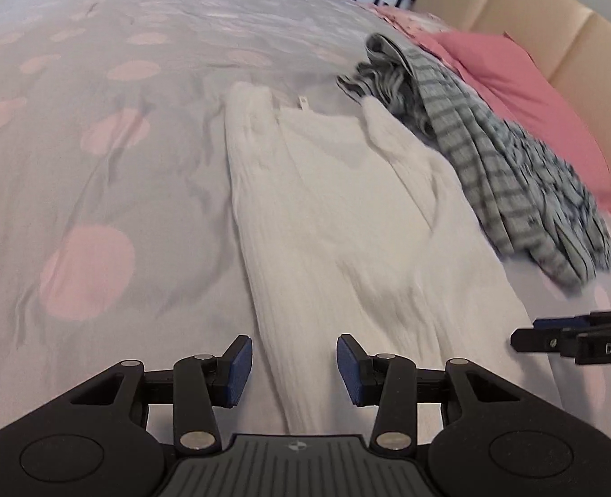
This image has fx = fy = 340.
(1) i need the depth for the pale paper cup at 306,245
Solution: not in view
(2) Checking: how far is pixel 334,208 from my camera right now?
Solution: 289 mm
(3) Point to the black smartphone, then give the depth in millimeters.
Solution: black smartphone not found
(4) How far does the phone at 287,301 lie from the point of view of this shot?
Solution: no phone in view
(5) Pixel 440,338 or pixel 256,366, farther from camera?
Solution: pixel 440,338
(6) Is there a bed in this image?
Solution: yes
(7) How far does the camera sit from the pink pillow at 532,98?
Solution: 696 mm
